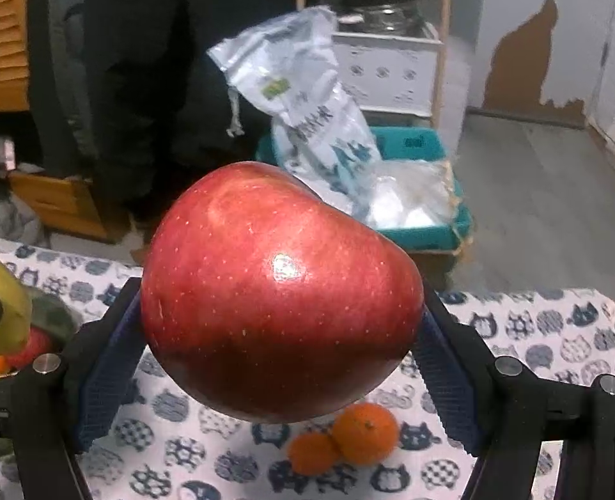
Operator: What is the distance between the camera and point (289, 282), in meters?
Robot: It's 0.087 m away.
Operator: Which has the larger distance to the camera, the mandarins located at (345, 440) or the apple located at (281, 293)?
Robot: The mandarins is farther.
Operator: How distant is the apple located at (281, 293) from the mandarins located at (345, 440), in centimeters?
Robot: It's about 30.1 cm.
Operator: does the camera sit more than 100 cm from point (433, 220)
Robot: no
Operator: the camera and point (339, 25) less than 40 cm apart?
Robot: no
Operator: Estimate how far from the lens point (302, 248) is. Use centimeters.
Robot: It's 9.0 cm away.
